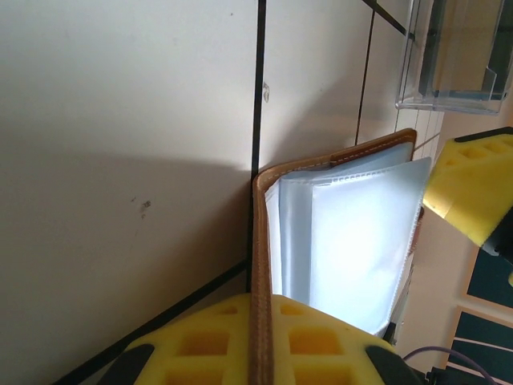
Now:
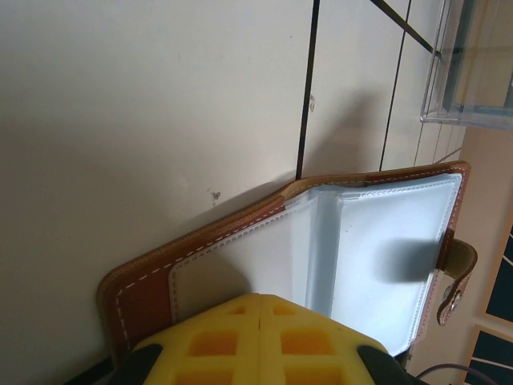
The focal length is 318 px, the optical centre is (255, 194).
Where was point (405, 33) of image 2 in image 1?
[375, 13]
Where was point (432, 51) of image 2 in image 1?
[405, 33]
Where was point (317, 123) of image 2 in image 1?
[274, 115]
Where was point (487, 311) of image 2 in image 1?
[468, 293]
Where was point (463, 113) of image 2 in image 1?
[439, 98]
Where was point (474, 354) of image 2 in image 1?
[456, 334]
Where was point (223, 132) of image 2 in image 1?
[147, 130]
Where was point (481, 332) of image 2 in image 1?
[462, 313]
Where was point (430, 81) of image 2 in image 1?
[404, 65]
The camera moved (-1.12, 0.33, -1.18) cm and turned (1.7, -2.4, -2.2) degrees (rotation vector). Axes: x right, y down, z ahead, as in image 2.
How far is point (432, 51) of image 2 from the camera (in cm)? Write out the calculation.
Match in image 1: (405, 33)
Lens distortion: small
Corrected for the turn = (405, 33) rotated by (-1.7, 2.4, 2.2) degrees = (425, 48)
Shift in x = 425 − 432 = -7 px, too small to triangulate
Estimated depth ≈ 23.3 cm
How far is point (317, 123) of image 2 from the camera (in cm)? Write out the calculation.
Match in image 1: (274, 115)
Lens distortion: small
Corrected for the turn = (274, 115) rotated by (-1.7, 2.4, 2.2) degrees = (290, 126)
Shift in x = 290 − 317 = -27 px
Pixels from centre = 290 − 255 = 35 px
Depth = (focal length × move right − pixels from centre × move ahead) ÷ shift = (318 × (-1.12) − 35 × (-1.18)) ÷ (-27) = (-356.16 − (-41.3)) ÷ (-27) = -314.86 ÷ (-27) = 11.7 cm
